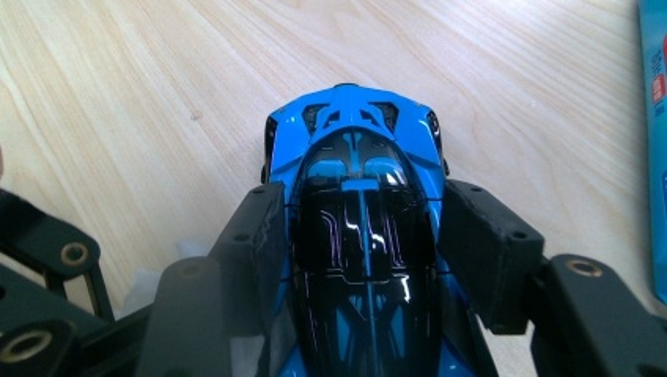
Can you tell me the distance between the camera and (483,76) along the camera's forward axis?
0.562 feet

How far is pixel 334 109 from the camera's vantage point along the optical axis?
137 millimetres

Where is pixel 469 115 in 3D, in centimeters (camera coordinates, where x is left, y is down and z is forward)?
(-6.4, -3.4, 16.0)

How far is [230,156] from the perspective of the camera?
15.4cm

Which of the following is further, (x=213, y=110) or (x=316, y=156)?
(x=213, y=110)

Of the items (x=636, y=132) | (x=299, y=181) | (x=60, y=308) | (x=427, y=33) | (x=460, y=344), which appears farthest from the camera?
(x=427, y=33)

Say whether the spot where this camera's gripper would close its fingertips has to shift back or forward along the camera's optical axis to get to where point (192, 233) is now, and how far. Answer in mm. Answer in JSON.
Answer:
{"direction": "forward", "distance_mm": 24}

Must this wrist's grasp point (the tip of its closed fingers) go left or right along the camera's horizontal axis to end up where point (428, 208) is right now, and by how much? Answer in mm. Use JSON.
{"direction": "right", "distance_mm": 21}

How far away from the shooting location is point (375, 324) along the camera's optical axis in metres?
0.09

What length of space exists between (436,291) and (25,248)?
9.5 cm

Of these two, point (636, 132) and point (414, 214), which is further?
point (636, 132)

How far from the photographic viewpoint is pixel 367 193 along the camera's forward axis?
102 mm

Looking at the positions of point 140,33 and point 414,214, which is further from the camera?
point 140,33

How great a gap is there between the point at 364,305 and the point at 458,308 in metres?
0.03

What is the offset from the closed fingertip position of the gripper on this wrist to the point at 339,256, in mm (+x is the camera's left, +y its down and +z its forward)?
(7, 13, -17)

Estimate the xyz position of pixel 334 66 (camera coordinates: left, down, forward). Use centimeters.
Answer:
(-0.1, -6.3, 17.8)

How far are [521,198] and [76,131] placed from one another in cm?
20.6

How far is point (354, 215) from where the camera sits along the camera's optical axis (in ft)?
0.33

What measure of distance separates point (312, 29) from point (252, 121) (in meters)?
0.07

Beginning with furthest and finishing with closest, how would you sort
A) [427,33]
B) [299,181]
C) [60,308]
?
[427,33] → [299,181] → [60,308]

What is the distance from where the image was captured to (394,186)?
107mm

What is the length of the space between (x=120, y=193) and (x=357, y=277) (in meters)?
0.12

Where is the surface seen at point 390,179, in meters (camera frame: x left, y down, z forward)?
(-0.019, -0.003, 0.111)

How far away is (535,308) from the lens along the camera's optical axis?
0.210 feet

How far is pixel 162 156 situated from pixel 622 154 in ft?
0.67

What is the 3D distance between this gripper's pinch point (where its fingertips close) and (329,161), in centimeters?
2.1

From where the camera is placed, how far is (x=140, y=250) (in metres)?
0.14
